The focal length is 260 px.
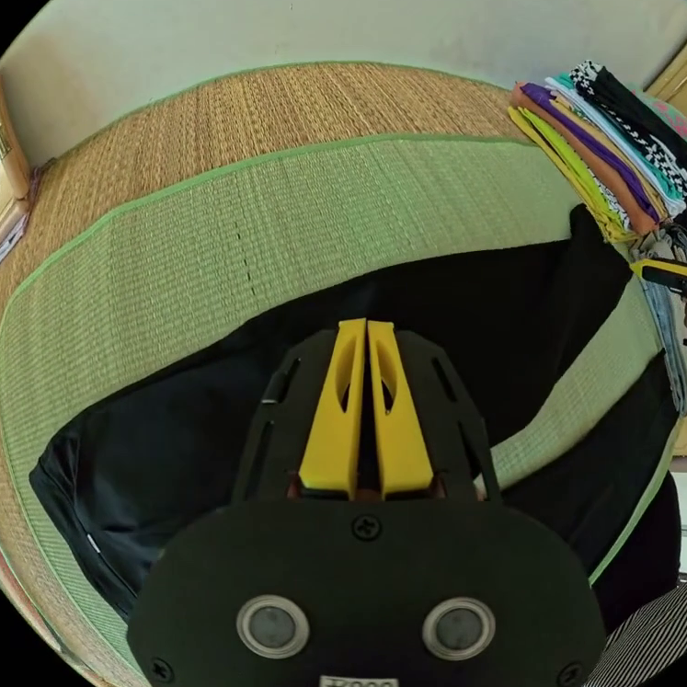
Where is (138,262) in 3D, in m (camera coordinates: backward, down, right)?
(-0.267, -0.100, -0.269)

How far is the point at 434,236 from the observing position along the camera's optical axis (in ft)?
1.036

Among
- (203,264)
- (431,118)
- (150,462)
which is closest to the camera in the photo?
(150,462)

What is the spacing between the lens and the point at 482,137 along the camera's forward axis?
15.35 inches

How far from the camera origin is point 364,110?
0.360 m

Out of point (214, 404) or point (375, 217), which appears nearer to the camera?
point (214, 404)

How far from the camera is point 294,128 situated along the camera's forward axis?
0.332m

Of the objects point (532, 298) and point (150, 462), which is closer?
point (150, 462)

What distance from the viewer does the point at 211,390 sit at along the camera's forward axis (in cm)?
23.6

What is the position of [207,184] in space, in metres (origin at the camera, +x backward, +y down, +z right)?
(-0.297, -0.220, -0.198)

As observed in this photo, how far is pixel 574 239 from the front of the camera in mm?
337

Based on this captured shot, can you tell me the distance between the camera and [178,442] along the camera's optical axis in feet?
0.709

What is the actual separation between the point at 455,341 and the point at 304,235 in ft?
0.718

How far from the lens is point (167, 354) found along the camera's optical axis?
253 millimetres

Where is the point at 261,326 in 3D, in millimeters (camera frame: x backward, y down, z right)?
(-263, -17, -85)

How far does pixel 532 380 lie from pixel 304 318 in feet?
0.970

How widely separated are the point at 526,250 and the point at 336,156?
0.329 meters

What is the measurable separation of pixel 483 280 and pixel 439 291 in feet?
0.240

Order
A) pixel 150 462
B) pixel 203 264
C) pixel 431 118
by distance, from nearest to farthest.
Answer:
pixel 150 462
pixel 203 264
pixel 431 118

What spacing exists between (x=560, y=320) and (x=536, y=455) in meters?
0.199

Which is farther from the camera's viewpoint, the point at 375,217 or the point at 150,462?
the point at 375,217

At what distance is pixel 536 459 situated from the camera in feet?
0.875

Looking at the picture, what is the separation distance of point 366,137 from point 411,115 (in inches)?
5.71
